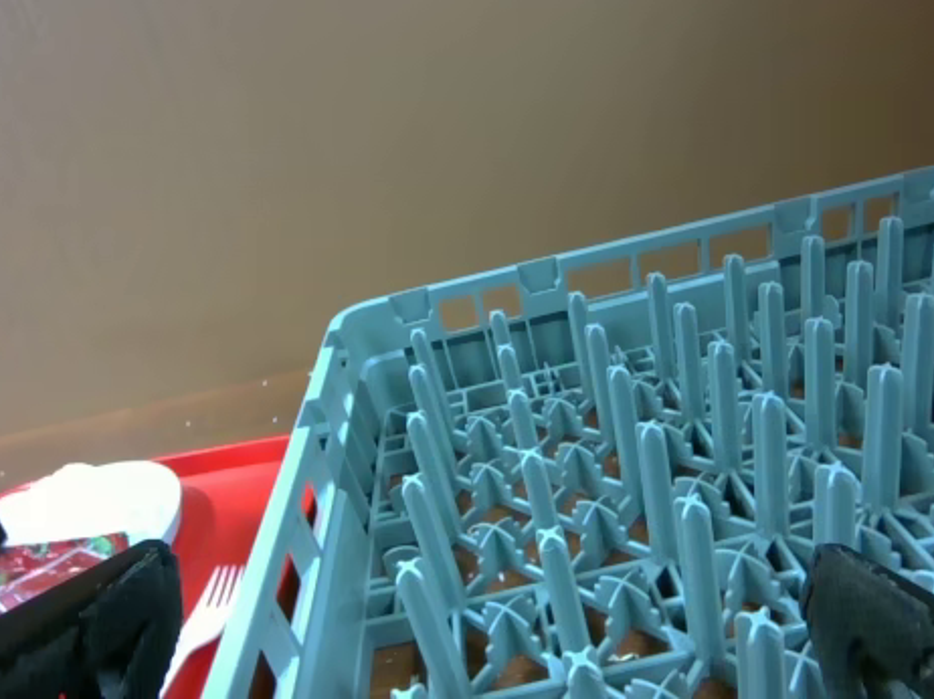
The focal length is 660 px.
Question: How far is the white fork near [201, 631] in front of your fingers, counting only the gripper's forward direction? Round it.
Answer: 18 cm.

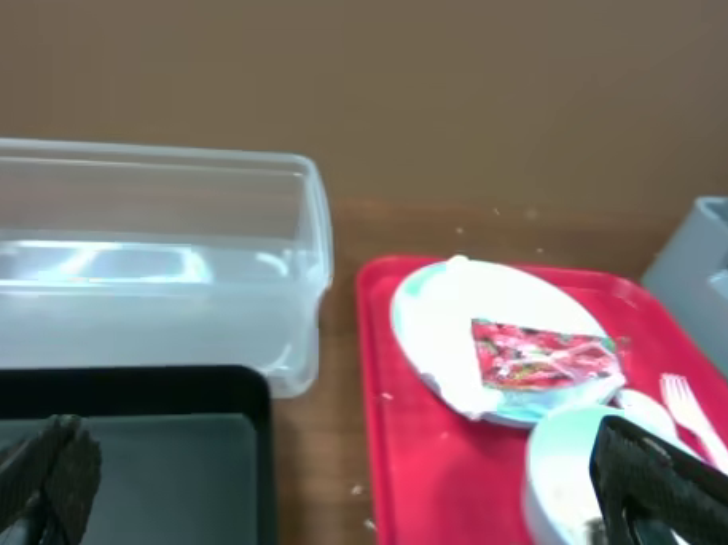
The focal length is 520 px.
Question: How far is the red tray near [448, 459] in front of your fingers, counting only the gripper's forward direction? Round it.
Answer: 18 cm.

